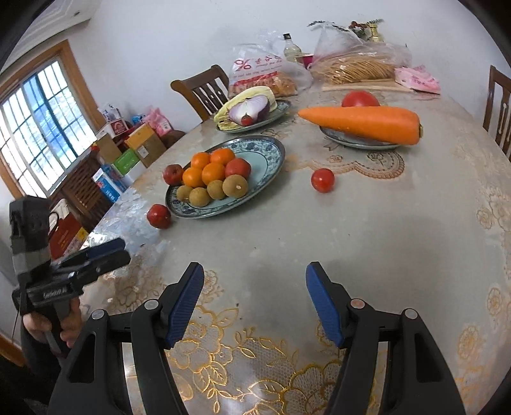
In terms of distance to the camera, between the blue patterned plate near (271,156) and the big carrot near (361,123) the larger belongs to the blue patterned plate.
